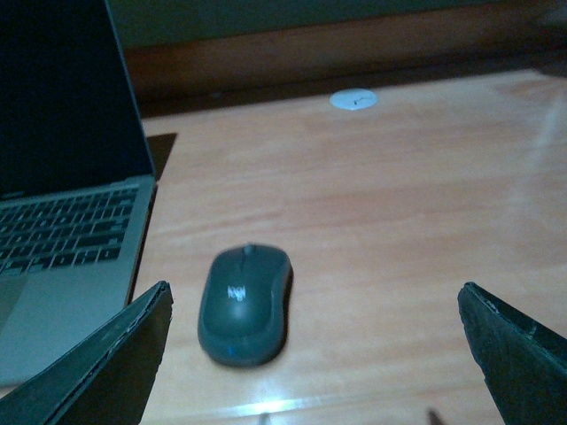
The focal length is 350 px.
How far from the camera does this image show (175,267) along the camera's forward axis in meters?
0.296

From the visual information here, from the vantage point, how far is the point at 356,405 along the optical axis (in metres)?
0.201

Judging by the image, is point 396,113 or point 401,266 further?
point 396,113

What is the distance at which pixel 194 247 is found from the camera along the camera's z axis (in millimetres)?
313

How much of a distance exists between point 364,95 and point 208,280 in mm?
394

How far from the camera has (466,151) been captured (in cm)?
39.0

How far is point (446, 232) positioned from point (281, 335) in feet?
0.558

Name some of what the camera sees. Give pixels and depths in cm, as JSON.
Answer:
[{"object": "mouse", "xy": [244, 305], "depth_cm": 22.0}]

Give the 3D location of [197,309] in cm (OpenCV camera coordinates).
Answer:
(-6.5, 6.9, 26.3)

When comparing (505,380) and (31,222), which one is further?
(31,222)

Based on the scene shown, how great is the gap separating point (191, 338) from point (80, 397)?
0.191 metres

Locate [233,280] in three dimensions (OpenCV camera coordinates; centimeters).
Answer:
(-3.3, 4.2, 23.3)

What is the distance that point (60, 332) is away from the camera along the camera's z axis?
0.806 ft

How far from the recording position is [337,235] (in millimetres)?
309

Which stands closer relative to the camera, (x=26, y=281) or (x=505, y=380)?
(x=505, y=380)

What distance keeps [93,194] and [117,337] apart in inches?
13.64

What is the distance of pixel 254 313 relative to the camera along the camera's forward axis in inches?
8.57

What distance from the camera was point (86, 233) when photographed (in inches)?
12.77
